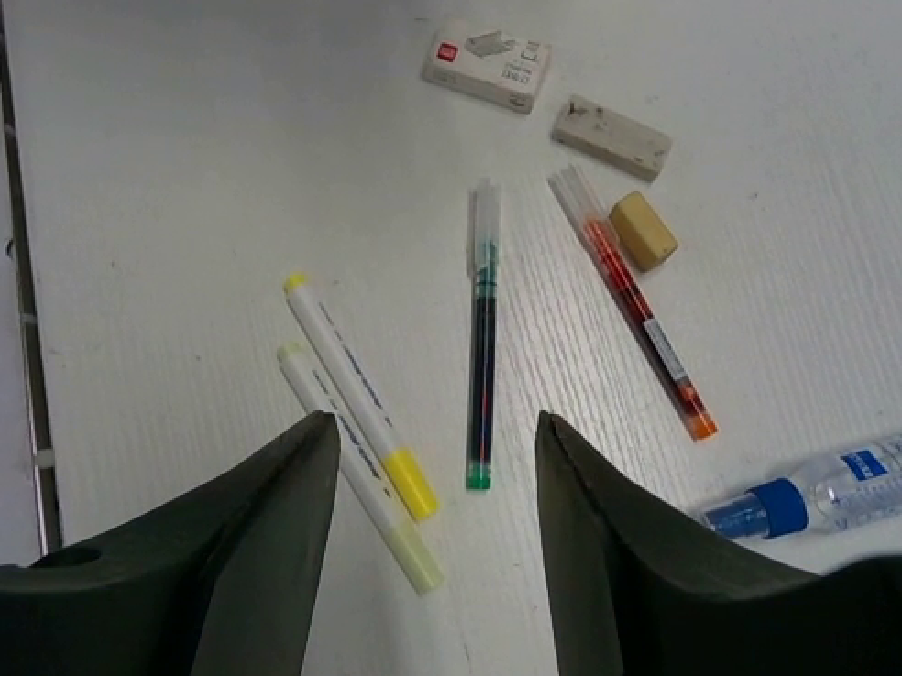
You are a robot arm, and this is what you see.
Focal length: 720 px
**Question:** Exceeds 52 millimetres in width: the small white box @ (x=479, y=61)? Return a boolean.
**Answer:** false

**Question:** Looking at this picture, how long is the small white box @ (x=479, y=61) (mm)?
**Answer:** 55 millimetres

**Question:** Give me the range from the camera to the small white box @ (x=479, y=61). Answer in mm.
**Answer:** 342 millimetres

